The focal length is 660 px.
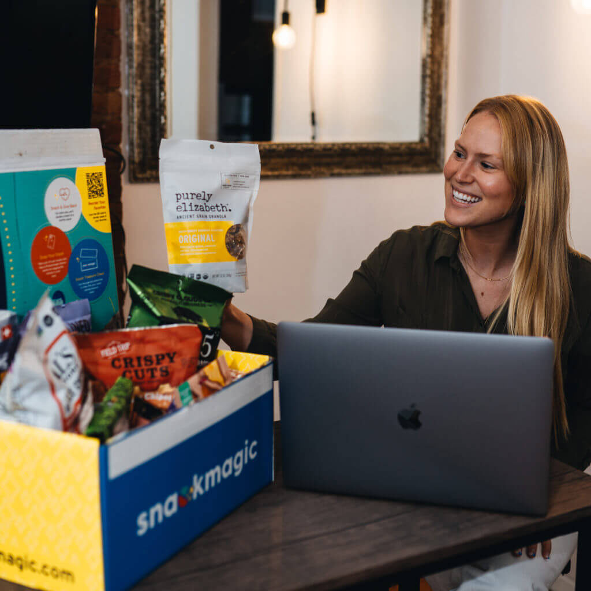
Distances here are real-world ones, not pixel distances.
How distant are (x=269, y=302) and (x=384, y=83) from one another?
0.85 m

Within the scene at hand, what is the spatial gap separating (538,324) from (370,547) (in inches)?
28.6

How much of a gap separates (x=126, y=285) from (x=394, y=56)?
1.21 meters

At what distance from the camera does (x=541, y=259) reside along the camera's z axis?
1.36 metres

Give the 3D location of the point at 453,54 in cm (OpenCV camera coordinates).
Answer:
(57, -86, 236)

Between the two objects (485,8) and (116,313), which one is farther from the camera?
(485,8)

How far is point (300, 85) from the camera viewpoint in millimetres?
2111

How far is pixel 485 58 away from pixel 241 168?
1.69 meters

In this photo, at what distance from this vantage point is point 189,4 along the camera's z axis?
1864 mm

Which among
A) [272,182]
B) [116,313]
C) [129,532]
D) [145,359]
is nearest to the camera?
[129,532]

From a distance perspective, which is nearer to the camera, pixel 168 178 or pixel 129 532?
pixel 129 532

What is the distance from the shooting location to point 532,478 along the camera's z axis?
0.77 metres

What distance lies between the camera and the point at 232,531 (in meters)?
0.76

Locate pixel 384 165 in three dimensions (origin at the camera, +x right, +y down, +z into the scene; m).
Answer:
(0.30, -0.45, 2.26)

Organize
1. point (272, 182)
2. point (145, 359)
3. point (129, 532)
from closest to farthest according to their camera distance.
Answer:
point (129, 532), point (145, 359), point (272, 182)

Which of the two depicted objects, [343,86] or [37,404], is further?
[343,86]

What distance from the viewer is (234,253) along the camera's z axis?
3.12 ft

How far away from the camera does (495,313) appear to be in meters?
1.39

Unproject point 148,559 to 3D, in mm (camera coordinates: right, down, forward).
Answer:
(-149, 266, 663)

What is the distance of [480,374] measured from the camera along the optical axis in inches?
29.1

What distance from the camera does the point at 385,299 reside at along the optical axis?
5.03 feet

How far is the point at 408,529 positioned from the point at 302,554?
0.13m

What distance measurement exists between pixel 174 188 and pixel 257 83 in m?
1.25
